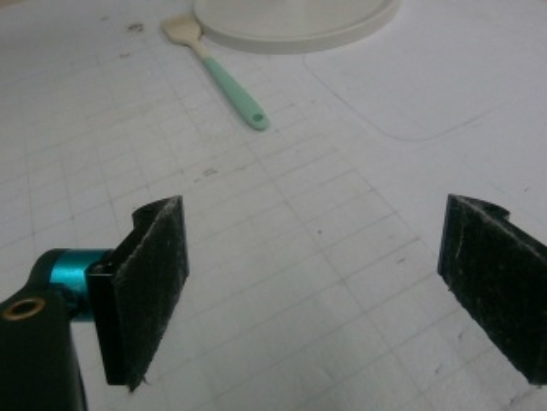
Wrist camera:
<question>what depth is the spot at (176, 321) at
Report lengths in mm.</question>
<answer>Its depth is about 179 mm.</answer>
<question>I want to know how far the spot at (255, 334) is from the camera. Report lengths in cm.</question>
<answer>17.1 cm or so.</answer>
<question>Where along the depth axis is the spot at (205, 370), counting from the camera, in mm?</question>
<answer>About 164 mm.</answer>
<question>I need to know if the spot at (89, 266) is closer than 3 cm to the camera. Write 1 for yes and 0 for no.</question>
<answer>0</answer>
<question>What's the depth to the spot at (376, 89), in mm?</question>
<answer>Maybe 275 mm.</answer>
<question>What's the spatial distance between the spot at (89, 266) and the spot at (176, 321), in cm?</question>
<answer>They're about 11.7 cm apart.</answer>
